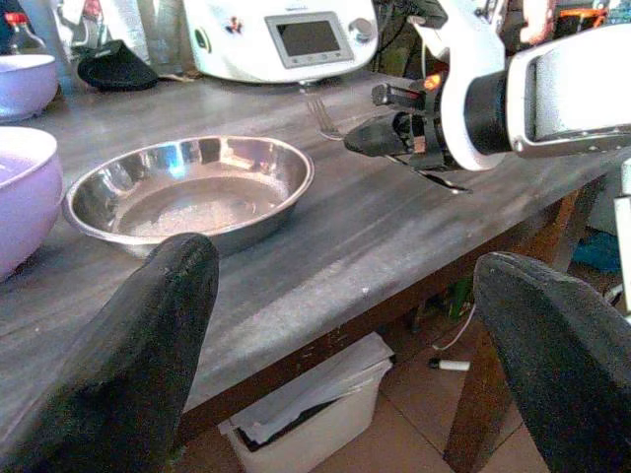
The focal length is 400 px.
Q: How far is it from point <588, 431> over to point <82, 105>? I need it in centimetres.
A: 63.9cm.
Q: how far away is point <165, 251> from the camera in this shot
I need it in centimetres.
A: 8.5cm.
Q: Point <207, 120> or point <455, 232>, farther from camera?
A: Point <207, 120>.
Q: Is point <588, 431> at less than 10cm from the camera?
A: Yes.
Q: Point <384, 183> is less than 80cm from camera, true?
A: Yes.
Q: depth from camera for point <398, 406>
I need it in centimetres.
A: 86.4cm.
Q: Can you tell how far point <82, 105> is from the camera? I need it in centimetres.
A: 54.4cm.
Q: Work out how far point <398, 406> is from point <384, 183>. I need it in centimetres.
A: 68.5cm.
